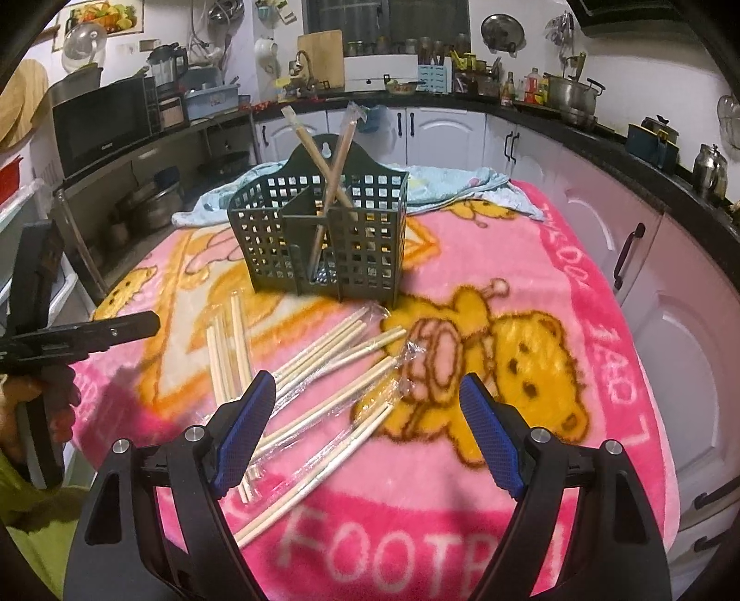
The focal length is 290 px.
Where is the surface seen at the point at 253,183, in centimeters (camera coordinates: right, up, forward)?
(-12.9, 13.6, 28.5)

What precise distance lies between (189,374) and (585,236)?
2.270ft

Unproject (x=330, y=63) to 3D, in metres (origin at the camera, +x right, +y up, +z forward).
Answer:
(-0.245, 1.595, 1.374)

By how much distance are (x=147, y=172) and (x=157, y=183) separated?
29.3cm

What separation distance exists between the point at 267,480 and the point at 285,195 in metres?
0.299

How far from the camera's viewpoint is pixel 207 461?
0.207ft

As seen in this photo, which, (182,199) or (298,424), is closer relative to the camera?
(298,424)

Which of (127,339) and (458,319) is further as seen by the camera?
(458,319)

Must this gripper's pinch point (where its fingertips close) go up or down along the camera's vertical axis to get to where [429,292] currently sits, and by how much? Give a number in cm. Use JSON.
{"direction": "up", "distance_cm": 4.8}

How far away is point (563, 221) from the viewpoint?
42.9cm

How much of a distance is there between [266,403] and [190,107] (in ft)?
4.534

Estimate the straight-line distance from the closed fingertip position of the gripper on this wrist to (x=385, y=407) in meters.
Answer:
0.089

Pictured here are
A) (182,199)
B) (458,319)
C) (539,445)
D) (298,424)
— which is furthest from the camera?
(182,199)

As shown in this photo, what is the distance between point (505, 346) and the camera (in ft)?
0.795

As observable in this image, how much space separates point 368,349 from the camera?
24.9 cm

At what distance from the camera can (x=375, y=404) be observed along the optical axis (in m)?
0.211

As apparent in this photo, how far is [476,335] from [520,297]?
0.265ft

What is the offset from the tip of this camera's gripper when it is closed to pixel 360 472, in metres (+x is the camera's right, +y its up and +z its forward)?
(-0.006, -0.080, 0.042)

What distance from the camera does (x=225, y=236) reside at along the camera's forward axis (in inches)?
17.49

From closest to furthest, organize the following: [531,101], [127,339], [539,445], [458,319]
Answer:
[539,445] → [127,339] → [458,319] → [531,101]

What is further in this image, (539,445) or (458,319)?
(458,319)

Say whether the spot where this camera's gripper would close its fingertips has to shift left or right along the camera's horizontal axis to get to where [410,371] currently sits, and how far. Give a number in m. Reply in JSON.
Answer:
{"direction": "right", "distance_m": 0.036}

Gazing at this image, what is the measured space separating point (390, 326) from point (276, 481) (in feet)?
0.563

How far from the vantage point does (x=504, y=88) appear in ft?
3.997

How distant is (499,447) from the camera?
7.4 centimetres

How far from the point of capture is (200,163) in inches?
52.53

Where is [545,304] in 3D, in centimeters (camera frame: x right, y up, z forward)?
(20.0, -0.2, 27.4)
